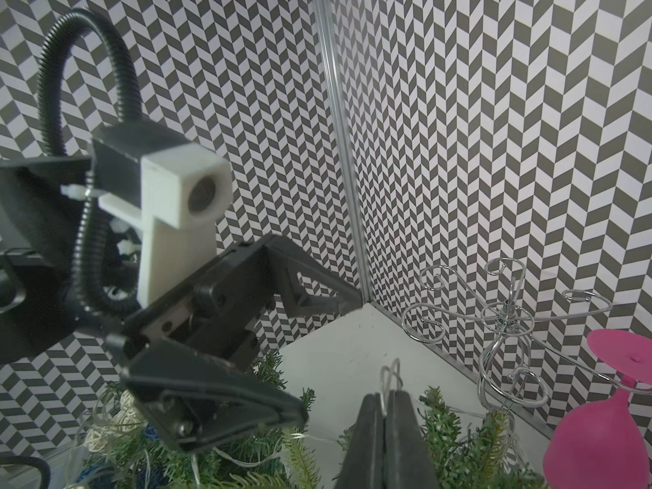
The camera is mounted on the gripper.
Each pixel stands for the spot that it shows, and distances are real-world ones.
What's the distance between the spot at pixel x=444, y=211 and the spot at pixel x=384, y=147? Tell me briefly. Estimated: 0.215 m.
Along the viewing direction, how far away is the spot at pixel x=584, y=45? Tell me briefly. About 0.279 m from the camera.
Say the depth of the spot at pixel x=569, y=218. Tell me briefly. The camera is 0.337 m from the spot at pixel x=569, y=218.
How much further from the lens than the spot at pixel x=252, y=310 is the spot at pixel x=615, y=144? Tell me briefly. Estimated 0.072 m.
